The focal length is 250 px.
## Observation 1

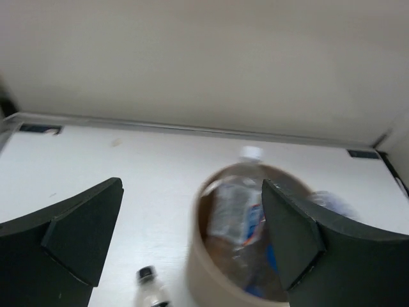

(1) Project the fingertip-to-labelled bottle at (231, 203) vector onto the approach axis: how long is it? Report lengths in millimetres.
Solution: 79 millimetres
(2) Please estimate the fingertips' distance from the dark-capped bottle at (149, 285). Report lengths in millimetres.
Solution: 373 millimetres
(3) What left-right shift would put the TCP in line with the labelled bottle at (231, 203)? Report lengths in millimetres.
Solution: 47 millimetres right
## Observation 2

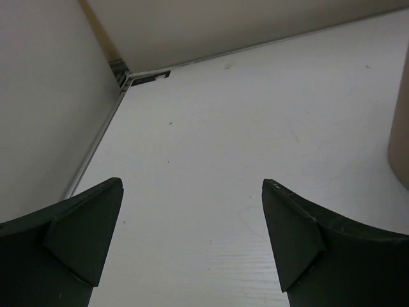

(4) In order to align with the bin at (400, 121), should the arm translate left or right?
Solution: right
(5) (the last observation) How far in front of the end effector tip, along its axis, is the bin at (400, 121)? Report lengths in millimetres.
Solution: 93 millimetres
